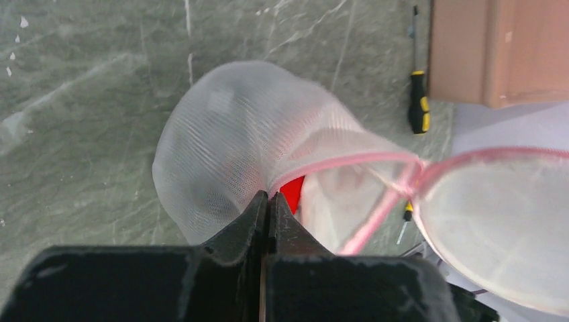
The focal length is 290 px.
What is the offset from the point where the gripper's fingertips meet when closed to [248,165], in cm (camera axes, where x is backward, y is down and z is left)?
(-1.1, -1.6, 1.3)

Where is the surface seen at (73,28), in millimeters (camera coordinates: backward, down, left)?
(-183, -86, 135)

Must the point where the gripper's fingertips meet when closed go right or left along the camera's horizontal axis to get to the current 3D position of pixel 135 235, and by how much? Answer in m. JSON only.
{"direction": "left", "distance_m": 0.111}

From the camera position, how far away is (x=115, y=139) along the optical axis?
20.8 cm

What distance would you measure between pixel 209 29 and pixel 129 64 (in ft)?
0.238

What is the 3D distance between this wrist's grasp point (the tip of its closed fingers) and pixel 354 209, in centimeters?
7.4

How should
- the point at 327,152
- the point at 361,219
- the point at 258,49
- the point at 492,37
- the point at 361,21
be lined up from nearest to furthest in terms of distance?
1. the point at 327,152
2. the point at 361,219
3. the point at 258,49
4. the point at 361,21
5. the point at 492,37

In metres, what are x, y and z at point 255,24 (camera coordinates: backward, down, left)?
(-0.269, -0.129, 0.026)

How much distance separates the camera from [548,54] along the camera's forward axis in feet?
1.245

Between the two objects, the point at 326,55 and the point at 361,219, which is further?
the point at 326,55

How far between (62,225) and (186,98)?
12.1 centimetres

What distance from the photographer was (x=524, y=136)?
1.922 feet

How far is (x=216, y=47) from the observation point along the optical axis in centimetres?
24.8

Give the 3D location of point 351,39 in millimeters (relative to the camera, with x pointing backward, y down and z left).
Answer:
(-361, -155, -85)

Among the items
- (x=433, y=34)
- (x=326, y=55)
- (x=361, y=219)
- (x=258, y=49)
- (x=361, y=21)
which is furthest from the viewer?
(x=433, y=34)

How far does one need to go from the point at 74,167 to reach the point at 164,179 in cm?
5.8

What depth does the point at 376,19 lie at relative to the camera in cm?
38.9

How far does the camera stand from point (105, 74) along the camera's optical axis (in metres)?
0.198

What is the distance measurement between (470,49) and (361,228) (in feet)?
1.300

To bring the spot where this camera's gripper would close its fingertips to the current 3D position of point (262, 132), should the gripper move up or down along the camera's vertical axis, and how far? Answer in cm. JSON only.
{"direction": "up", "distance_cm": 3.4}

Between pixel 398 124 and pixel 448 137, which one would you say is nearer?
pixel 398 124

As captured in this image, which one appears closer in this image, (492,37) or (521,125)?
(492,37)

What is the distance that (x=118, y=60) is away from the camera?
0.202m

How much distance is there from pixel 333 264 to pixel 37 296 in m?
0.032

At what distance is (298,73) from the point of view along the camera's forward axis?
31.2 centimetres

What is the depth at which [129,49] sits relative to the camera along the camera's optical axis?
20.6 cm

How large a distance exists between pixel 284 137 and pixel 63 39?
0.512ft
